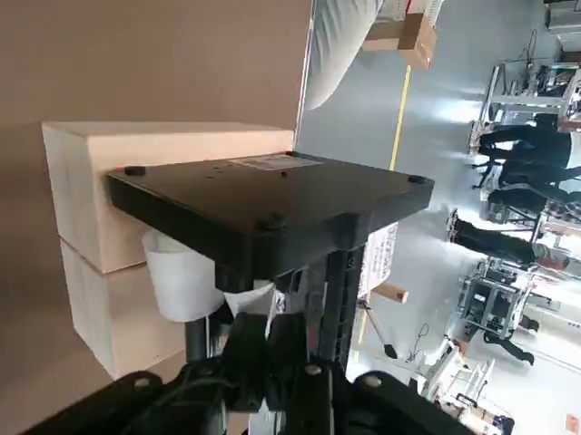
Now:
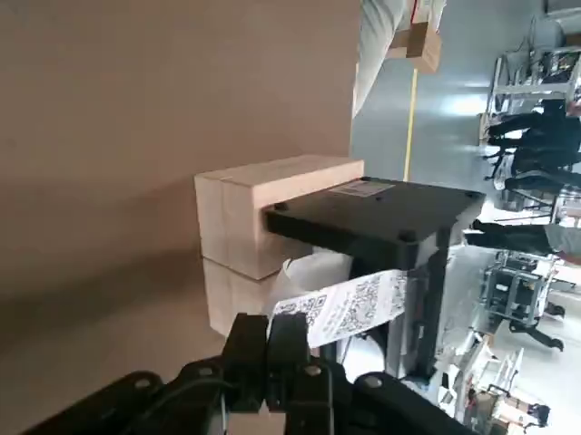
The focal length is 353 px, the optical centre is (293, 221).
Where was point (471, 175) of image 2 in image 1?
[458, 182]
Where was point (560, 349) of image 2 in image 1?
[531, 362]
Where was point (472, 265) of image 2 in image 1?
[452, 273]
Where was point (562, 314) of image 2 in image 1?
[536, 328]
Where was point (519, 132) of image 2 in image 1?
[510, 144]
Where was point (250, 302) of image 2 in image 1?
[99, 302]
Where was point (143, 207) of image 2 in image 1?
out of view
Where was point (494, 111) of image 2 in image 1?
[487, 120]
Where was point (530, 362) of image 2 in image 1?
[501, 374]
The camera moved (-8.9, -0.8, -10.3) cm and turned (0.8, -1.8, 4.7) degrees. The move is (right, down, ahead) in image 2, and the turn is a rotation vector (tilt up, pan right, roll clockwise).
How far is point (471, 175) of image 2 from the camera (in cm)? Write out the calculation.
Same point in image 1: (458, 182)
Lens distortion: small
Corrected for the turn = (458, 182) rotated by (-0.8, 1.8, -4.7) degrees = (468, 172)
Disparity in x = 468 - 471 = -3 px, too small to triangulate
Estimated depth: about 382.1 cm
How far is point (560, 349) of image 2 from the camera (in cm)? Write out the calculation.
Same point in image 1: (531, 362)
Lens distortion: small
Corrected for the turn = (531, 362) rotated by (-0.8, 1.8, -4.7) degrees = (560, 350)
Disparity in y = 350 - 349 = 1 px, too small to triangulate
Estimated depth: about 512.8 cm
